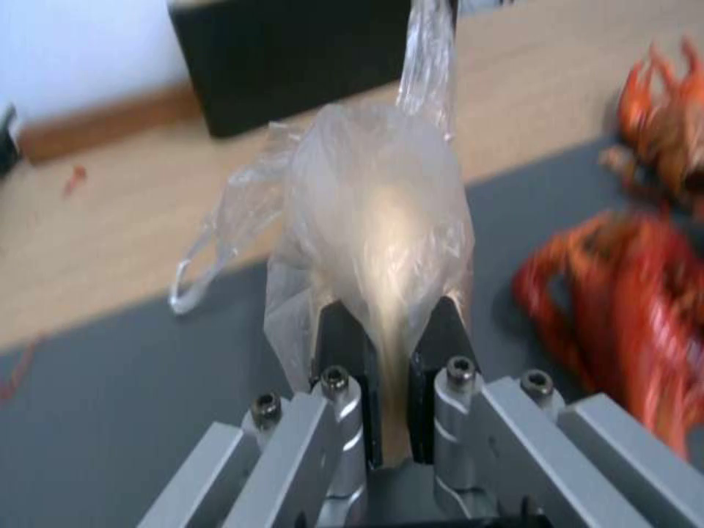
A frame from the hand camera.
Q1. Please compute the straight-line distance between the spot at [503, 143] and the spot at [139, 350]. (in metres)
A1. 0.226 metres.

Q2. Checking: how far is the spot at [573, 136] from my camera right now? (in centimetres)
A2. 22.3 centimetres.

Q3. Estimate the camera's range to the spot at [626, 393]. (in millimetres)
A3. 100 millimetres.

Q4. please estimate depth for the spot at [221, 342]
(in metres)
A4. 0.162 metres.

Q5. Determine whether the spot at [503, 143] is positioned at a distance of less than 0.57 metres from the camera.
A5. Yes.

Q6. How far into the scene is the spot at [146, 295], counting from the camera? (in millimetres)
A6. 190 millimetres.

